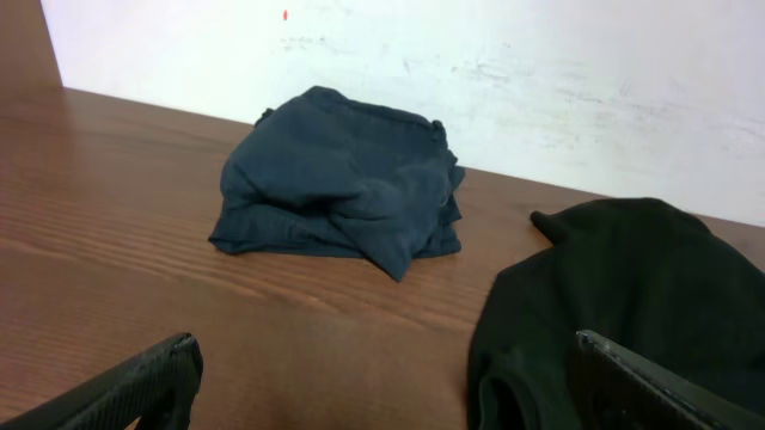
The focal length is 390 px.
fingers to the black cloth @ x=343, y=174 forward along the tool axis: 0.256 meters
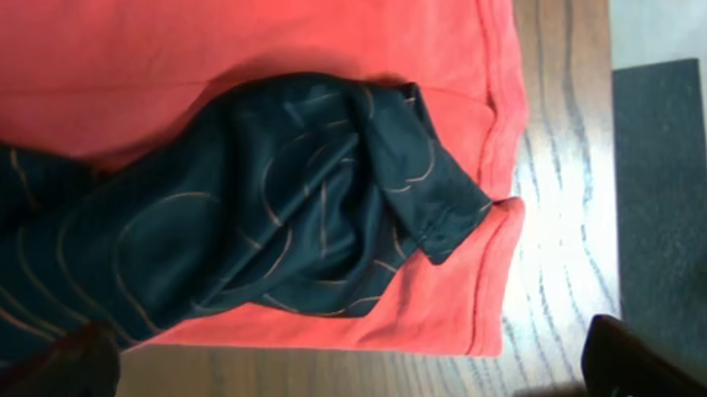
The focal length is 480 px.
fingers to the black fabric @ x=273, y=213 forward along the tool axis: 0.113 meters
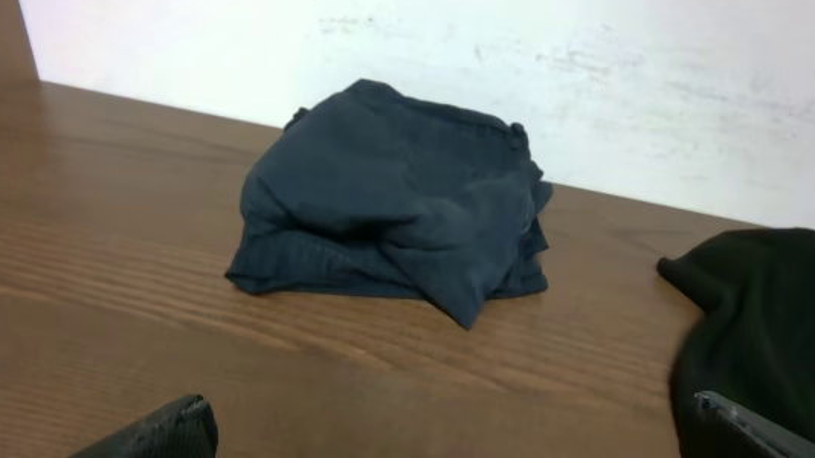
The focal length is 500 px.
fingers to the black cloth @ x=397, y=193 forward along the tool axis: 0.256 meters
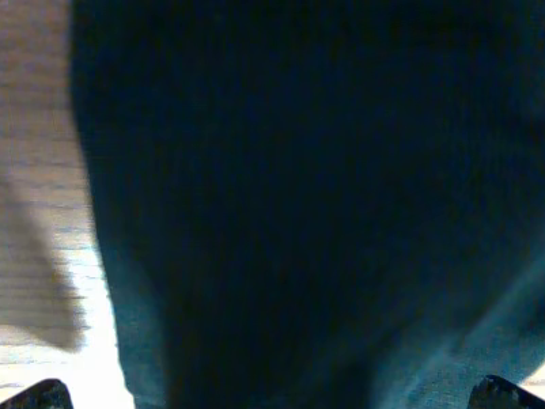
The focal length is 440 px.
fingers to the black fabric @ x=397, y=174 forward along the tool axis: 0.023 meters
